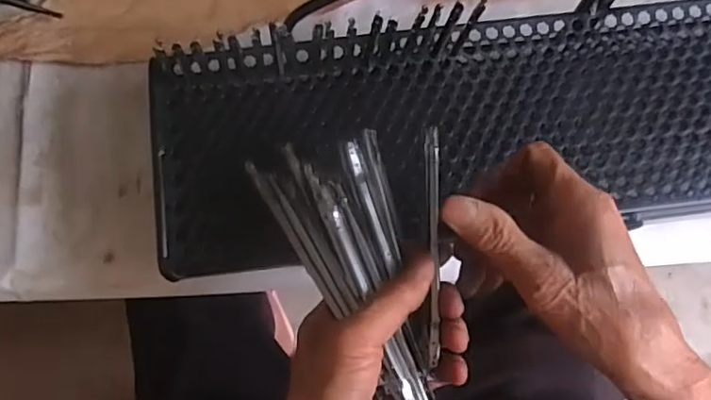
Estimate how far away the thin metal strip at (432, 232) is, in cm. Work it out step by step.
Edge pixels: (430, 126), (433, 367)
Actual size ≈ 13.2 cm
Apparent size = √((433 - 430)² + (367 - 126)²) = 241 px
Focal length ≈ 600 px
Depth = focal length · actual size / apparent size = 600 · 13.2 / 241 = 32.9 cm
